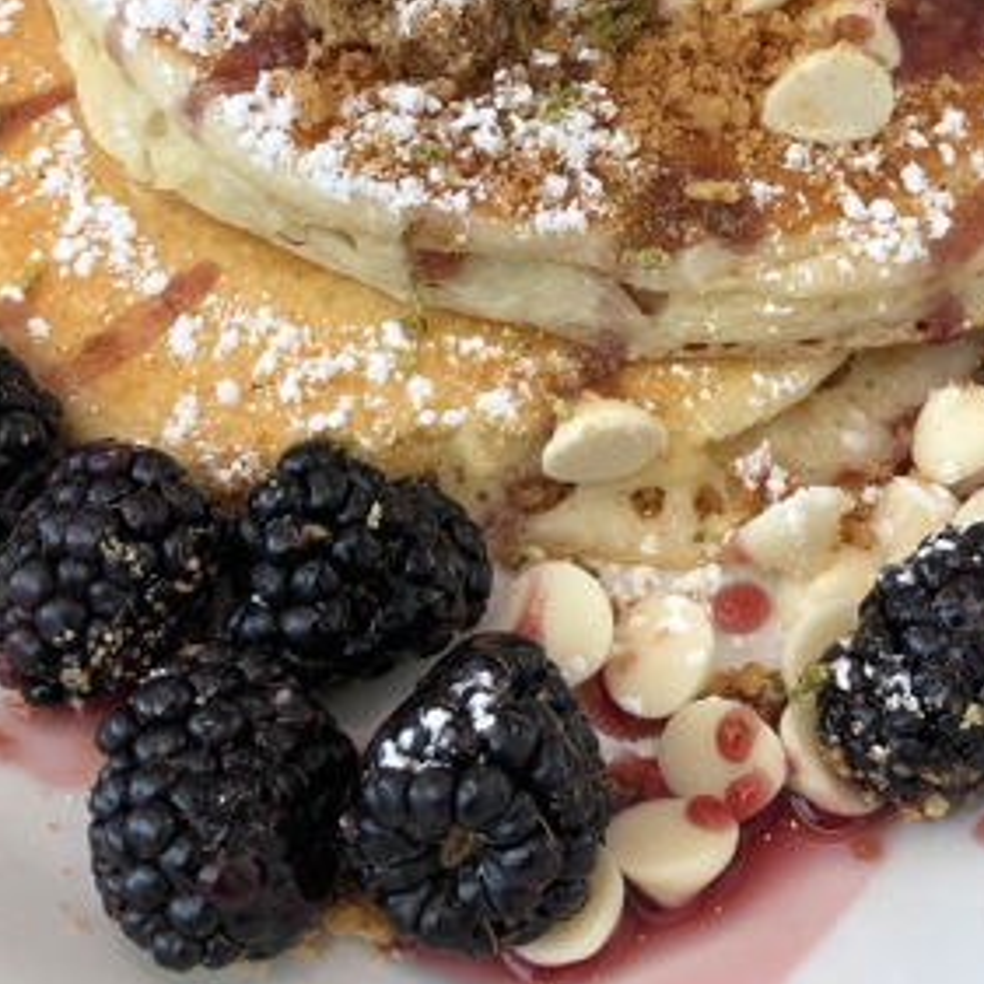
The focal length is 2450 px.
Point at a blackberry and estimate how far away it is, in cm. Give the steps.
Pixel: (481, 803)
Opposite edges: (446, 950), (520, 639)
Apparent size = √((520 − 446)² + (950 − 639)²) = 320 px
Physical size ≈ 2.6 cm
Distance from the camera = focal length × physical size / apparent size = 2450 × 2.6 / 320 = 19.9 cm
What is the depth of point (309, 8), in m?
0.230
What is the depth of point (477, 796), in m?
0.195
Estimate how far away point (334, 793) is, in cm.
20.5
